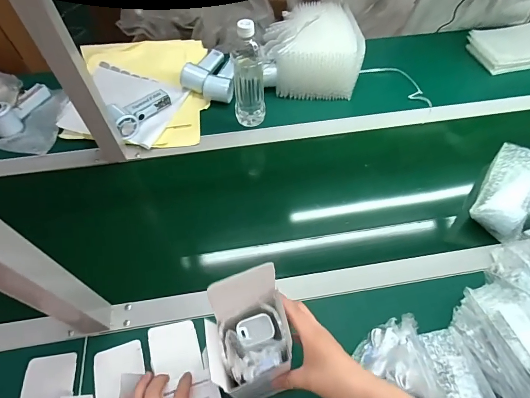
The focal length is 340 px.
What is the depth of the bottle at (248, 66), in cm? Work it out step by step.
Endpoints: (244, 18), (252, 127)
Real span ≈ 22.2 cm
Span in pixels = √((252 − 244)² + (127 − 18)²) = 109 px
Depth = focal length × real span / span in pixels = 340 × 22.2 / 109 = 69.2 cm
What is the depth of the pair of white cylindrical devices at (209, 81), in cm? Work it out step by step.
Endpoints: (214, 49), (214, 101)
Real span ≈ 12.5 cm
Span in pixels = 101 − 49 = 52 px
Depth = focal length × real span / span in pixels = 340 × 12.5 / 52 = 81.7 cm
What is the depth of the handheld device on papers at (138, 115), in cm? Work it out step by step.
Endpoints: (115, 123), (169, 95)
Real span ≈ 13.2 cm
Span in pixels = √((169 − 115)² + (123 − 95)²) = 61 px
Depth = focal length × real span / span in pixels = 340 × 13.2 / 61 = 73.6 cm
